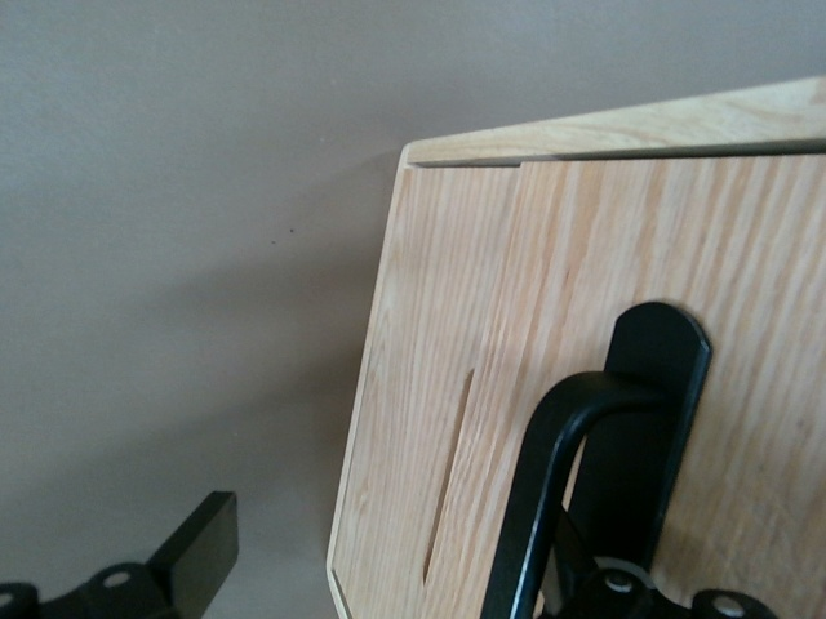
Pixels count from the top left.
What vertical offset, in the gripper frame, lies between the top drawer located at (722, 285) and the gripper's approach axis? Roughly is fine. Answer: up: 66 mm
Checking alignment with the top drawer located at (722, 285): does the arm go left or right? Answer: right
